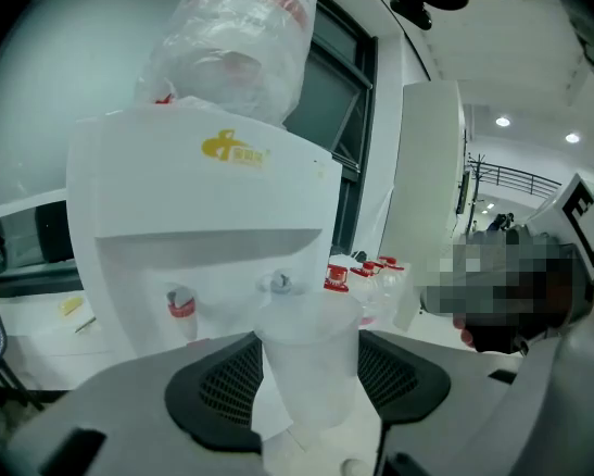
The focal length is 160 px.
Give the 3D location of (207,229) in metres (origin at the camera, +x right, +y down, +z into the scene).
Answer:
(-0.079, -0.008, 0.138)

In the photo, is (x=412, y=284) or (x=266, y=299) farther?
(x=412, y=284)

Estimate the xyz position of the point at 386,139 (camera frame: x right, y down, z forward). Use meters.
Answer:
(0.665, -0.770, 1.069)

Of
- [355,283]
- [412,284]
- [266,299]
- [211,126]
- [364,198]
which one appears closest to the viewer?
[211,126]

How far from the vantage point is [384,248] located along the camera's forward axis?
1124 millimetres

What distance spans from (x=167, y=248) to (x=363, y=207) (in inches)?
52.47

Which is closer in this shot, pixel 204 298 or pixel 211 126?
pixel 211 126

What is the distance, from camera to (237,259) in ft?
0.630

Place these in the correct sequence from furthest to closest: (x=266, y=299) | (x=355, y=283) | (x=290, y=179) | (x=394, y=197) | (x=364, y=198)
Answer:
(x=364, y=198) > (x=394, y=197) > (x=355, y=283) > (x=266, y=299) > (x=290, y=179)

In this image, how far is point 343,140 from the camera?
4.291ft

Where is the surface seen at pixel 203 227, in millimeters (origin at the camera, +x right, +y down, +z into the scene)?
(-82, -10, 136)

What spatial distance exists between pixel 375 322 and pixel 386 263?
378mm

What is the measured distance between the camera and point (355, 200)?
1.283 metres

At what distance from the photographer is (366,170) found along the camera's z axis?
1.217m

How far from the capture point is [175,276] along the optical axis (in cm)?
14.5

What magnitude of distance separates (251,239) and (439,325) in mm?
1430

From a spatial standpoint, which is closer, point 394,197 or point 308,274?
point 308,274

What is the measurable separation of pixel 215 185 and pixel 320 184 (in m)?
0.124

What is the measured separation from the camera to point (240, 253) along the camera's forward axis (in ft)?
0.635

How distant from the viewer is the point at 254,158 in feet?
0.486

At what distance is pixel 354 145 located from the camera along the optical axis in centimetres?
122.4

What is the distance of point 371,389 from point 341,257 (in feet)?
4.237
